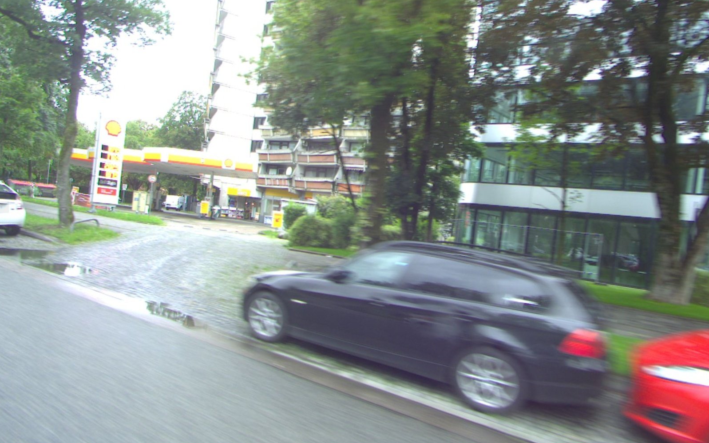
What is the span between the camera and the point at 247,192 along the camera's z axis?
51544mm

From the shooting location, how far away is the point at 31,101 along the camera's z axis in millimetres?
17324

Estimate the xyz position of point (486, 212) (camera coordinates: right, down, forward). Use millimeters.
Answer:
(8535, -560, 28158)

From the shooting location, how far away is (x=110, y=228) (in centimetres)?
1683

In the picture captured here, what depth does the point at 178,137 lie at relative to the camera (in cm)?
6324

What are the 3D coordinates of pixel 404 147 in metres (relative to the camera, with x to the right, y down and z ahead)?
(1.72, -2.44, 15.10)

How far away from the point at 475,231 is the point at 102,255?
1921 centimetres

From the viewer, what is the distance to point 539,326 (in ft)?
12.7

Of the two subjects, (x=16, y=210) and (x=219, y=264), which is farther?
(x=16, y=210)

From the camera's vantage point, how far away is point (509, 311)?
3951mm

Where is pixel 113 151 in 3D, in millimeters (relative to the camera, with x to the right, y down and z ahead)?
(-13276, -3731, 24479)

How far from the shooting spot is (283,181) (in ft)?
160

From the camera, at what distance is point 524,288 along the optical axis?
421 centimetres

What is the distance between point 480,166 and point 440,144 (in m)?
11.4

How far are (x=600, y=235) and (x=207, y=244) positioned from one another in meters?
18.5

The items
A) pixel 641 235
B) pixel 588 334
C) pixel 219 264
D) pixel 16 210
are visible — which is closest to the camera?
pixel 588 334

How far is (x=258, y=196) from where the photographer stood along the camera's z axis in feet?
172

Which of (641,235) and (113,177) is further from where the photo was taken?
(113,177)

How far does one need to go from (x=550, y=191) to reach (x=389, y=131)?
17.5m

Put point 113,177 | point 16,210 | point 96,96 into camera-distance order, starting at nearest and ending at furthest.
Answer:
1. point 16,210
2. point 96,96
3. point 113,177

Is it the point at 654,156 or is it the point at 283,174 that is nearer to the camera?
the point at 654,156

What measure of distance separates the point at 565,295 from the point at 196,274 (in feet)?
25.4

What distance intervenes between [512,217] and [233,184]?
34.9m
